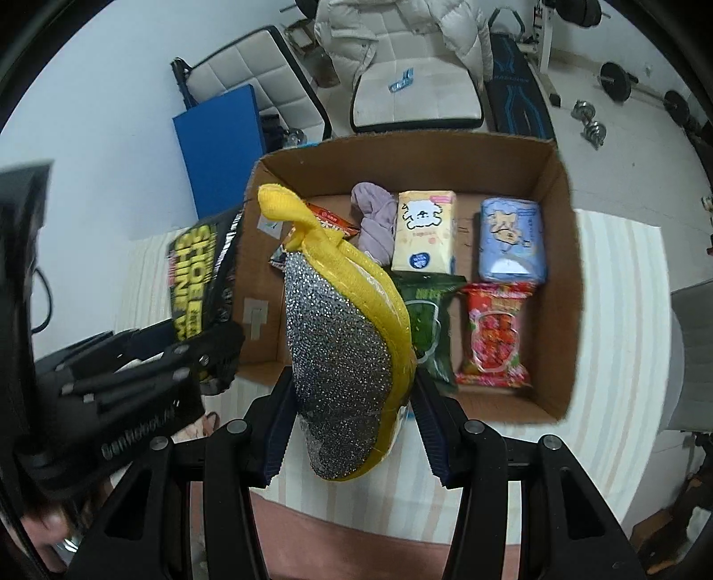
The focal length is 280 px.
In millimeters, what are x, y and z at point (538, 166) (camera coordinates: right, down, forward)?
(190, -142, 209)

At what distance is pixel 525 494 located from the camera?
0.06 meters

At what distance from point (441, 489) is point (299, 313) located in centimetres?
31.3

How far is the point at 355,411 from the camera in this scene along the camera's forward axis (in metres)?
0.10

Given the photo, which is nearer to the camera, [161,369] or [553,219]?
[161,369]

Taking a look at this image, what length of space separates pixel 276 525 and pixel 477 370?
0.40m

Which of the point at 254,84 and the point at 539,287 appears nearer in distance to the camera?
the point at 539,287

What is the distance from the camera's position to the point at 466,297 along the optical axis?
27.8 cm

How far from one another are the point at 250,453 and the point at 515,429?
11.97 inches

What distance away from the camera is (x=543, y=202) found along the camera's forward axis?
22.6 cm

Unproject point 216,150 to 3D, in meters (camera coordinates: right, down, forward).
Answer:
(-0.434, -0.479, 0.683)

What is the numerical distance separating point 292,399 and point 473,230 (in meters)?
0.28

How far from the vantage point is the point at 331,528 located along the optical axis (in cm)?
30.1

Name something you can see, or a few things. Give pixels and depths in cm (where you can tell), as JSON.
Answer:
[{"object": "cardboard box", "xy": [564, 250], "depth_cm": 18.6}, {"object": "table", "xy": [624, 312]}]

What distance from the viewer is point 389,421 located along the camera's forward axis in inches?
4.03

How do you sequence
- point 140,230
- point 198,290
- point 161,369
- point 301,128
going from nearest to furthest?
point 161,369, point 198,290, point 140,230, point 301,128

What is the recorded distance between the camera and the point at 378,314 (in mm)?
92

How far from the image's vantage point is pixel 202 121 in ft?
2.05
